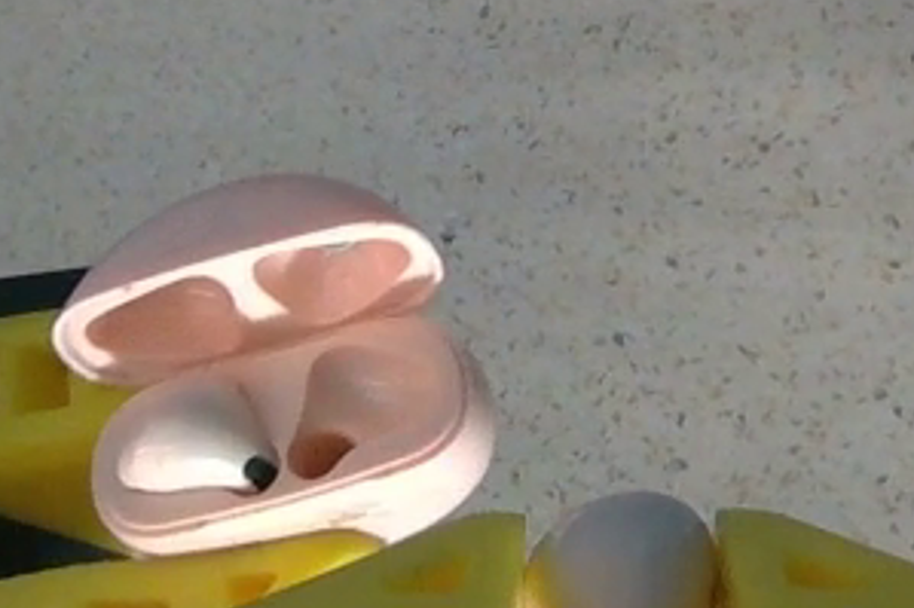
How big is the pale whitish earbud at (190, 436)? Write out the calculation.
Real size ≈ 1.5 cm
Edges: (136, 435), (265, 439)
Apparent size = √((265 - 136)² + (439 - 435)²) = 129 px
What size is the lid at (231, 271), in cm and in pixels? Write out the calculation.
Real size ≈ 4.3 cm
Edges: (59, 319), (407, 223)
Apparent size = √((407 - 59)² + (319 - 223)²) = 361 px
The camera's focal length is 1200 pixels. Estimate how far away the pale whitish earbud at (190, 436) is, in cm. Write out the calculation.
Distance = focal length × real size / apparent size = 1200 × 1.5 / 129 = 14.0 cm
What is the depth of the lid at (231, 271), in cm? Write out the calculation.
Distance = focal length × real size / apparent size = 1200 × 4.3 / 361 = 14.3 cm
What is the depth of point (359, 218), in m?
0.143
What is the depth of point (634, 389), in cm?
32.9
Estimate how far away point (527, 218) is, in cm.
36.1
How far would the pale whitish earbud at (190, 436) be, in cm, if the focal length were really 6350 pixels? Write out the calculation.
Distance = focal length × real size / apparent size = 6350 × 1.5 / 129 = 73.8 cm
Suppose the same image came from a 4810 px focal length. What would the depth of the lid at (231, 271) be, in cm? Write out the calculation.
Distance = focal length × real size / apparent size = 4810 × 4.3 / 361 = 57.3 cm
